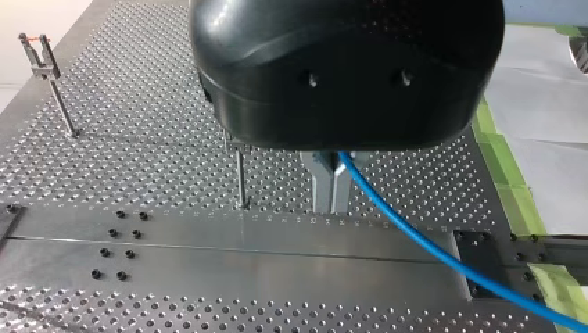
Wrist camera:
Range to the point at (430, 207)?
Roughly 60.9 centimetres.
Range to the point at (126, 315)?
Roughly 47.1 centimetres.
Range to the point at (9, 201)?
Roughly 57.0 centimetres.
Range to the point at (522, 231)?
Roughly 58.8 centimetres.
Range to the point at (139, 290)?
Roughly 49.3 centimetres.
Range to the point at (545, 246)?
Roughly 57.4 centimetres.
